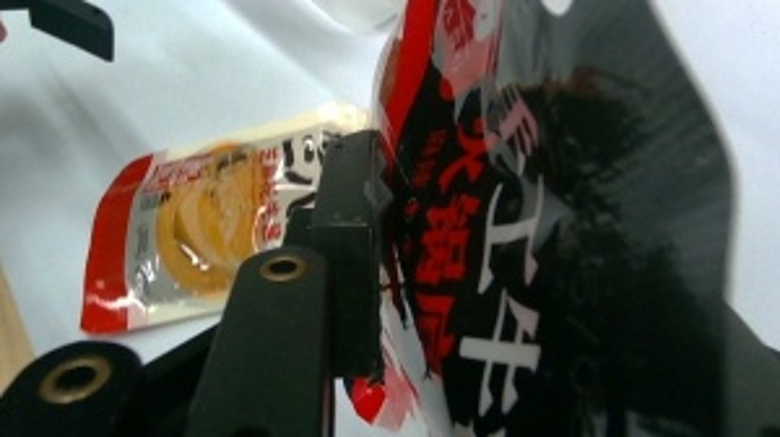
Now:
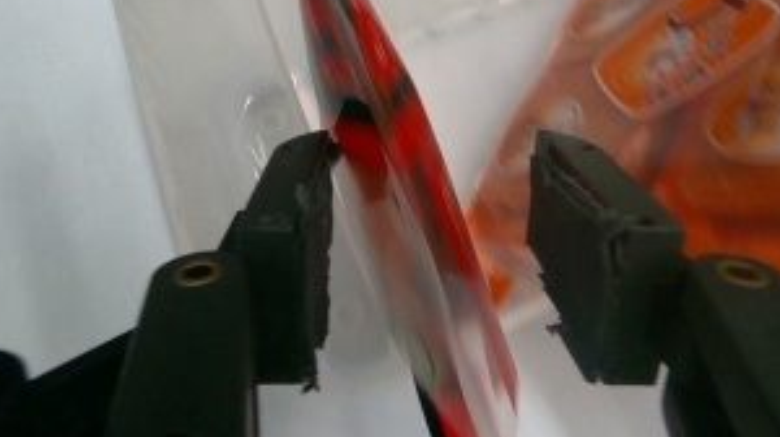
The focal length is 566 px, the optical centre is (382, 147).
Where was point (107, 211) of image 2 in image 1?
[200, 20]
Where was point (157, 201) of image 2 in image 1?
[229, 6]
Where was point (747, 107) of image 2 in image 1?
out of view
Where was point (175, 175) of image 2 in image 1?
out of view
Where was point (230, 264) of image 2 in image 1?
on the gripper
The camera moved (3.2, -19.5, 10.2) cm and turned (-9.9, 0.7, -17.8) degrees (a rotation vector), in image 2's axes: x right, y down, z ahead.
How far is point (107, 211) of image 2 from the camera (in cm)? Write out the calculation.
Same point in image 1: (200, 20)
Lens distortion: small
With the camera's turn undone = (200, 20) rotated by (9.9, -0.7, 17.8) degrees = (247, -143)
Shift in y = -143 - 211 = -354 px
Pixels from centre = -143 - 147 = -290 px
Depth = (focal length * move down - pixels from centre * move ahead) / shift = (566 * (-19.5) - (-290) * 10.2) / (-354) = (-11037 - (-2958)) / (-354) = -8079 / (-354) = 22.8 cm
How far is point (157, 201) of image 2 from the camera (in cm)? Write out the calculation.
Same point in image 1: (229, 6)
Lens distortion: small
With the camera's turn undone = (229, 6) rotated by (9.9, -0.7, 17.8) degrees = (281, -148)
Shift in y = -148 - 201 = -349 px
Pixels from centre = -148 - 147 = -295 px
Depth = (focal length * move down - pixels from centre * move ahead) / shift = (566 * (-19.5) - (-295) * 10.2) / (-349) = (-11037 - (-3009)) / (-349) = -8028 / (-349) = 23.0 cm
